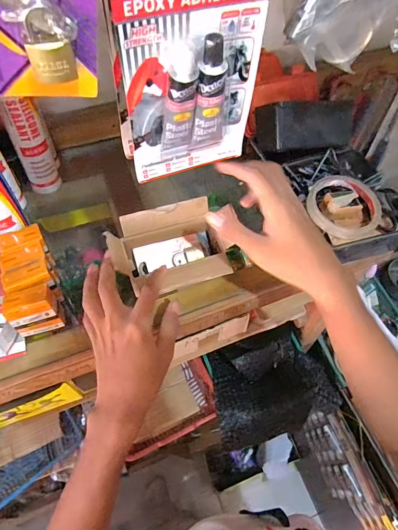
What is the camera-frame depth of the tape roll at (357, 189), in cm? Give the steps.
Edges: (306, 207), (381, 207)
True size across the view: about 10.0 cm
Apparent size = 381 - 306 = 75 px
Focal length: about 360 px
Depth = focal length * true size / apparent size = 360 * 10.0 / 75 = 48.0 cm
